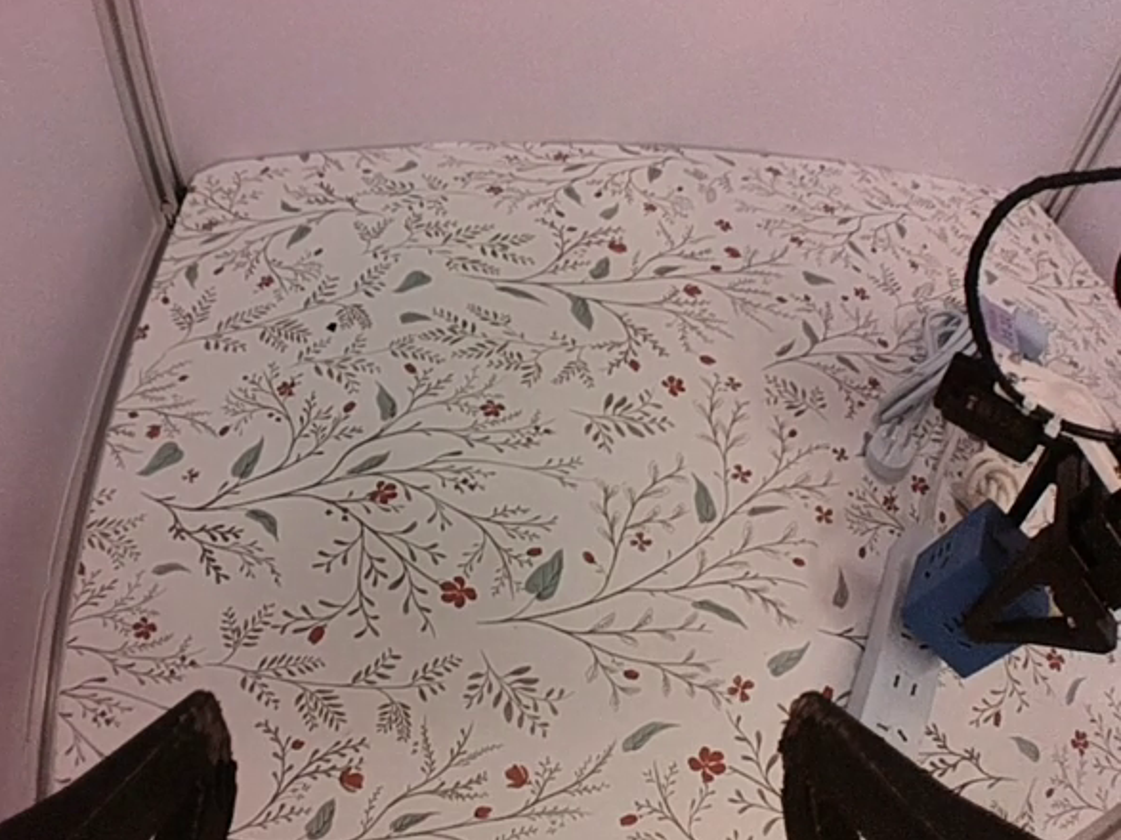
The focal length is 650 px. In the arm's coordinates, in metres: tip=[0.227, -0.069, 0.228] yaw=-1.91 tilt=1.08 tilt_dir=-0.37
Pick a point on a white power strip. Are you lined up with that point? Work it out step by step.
White power strip: pixel (898, 669)
Going straight down, the gripper lands at: (473, 799)
Offset right in the picture ≈ 0.230 m
Offset up in the picture ≈ 0.048 m
Picture right, in the arm's axes = (cos(yaw), sin(yaw)) = (cos(-1.91), sin(-1.91)) = (-0.333, -0.943)
Picture up, in the arm's axes = (-sin(yaw), cos(yaw)) = (0.943, -0.333)
Move = offset right * picture right + offset up * picture up = 0.230 * (-0.333, -0.943) + 0.048 * (0.943, -0.333) = (-0.031, -0.233) m
Target = tip + move = (0.227, -0.069) + (-0.031, -0.233) = (0.196, -0.302) m
Length of the move = sqrt((-0.031)^2 + (-0.233)^2) = 0.235 m
Lined up (within 0.02 m)? 0.235 >= 0.02, so no
